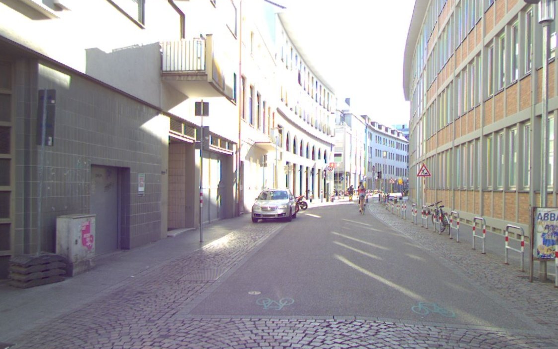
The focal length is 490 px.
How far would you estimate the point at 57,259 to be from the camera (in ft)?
25.5

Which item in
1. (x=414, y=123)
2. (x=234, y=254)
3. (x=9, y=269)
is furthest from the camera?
(x=414, y=123)

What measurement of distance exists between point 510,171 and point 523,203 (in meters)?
1.64

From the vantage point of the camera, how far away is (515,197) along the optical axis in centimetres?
1558

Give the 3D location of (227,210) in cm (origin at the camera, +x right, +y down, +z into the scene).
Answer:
(-253, 169, 2385)

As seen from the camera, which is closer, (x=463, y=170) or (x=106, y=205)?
(x=106, y=205)

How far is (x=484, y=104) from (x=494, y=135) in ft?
4.63

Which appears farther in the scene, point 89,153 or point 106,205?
point 106,205

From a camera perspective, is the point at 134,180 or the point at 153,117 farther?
the point at 153,117

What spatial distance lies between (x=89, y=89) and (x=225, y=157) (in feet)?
46.2

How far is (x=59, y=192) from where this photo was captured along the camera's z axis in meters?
8.60

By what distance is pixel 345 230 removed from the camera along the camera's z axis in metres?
16.0

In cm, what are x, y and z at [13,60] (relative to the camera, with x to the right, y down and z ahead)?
(-430, -177, 781)

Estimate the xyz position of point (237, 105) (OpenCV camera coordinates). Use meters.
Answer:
(-2.06, -3.22, 24.10)

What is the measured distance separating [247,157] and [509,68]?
14.4 meters

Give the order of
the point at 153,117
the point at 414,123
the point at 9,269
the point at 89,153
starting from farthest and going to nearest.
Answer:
the point at 414,123
the point at 153,117
the point at 89,153
the point at 9,269

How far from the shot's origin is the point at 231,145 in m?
23.7

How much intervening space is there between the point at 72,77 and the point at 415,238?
10.1 meters

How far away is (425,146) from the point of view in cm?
3626

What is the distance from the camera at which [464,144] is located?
22.5 metres

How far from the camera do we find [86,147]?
955cm

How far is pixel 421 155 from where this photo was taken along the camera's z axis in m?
38.8

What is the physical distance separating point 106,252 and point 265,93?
80.0 ft
